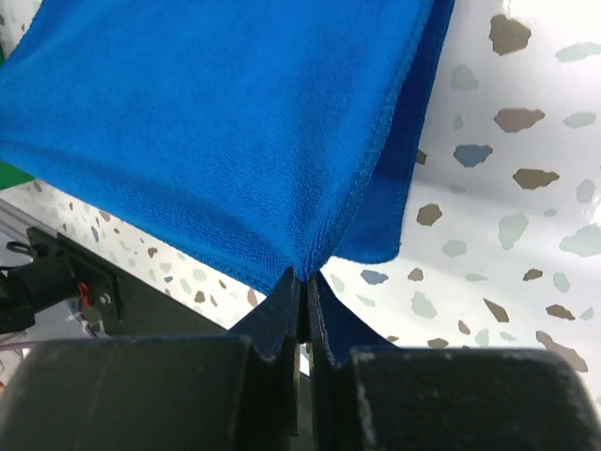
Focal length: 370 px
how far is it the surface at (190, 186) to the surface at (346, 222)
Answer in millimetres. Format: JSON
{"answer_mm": 88}
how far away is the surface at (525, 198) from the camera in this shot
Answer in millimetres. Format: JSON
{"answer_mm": 189}
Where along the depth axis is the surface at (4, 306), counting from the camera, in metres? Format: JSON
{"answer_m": 0.402}
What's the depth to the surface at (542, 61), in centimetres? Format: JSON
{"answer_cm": 16.6}
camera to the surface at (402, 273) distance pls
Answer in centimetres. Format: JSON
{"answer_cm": 24.3}
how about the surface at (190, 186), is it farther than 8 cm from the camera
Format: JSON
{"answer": true}
